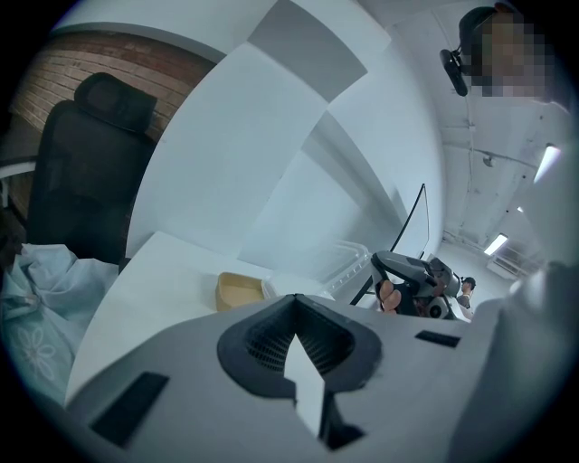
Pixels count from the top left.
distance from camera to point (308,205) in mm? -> 764 mm
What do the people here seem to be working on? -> They seem to be using hand-held grippers around a table with containers, though the exact task isn't clear.
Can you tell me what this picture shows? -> A fisheye view from a gripper shows a white table with a tan container and a clear plastic one, a black chair by a brick wall, and people in a bright white room.
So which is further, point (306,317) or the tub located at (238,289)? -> The tub located at (238,289)
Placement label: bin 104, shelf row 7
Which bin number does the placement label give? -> The label gives bin 104.
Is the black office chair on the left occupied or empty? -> It looks empty.
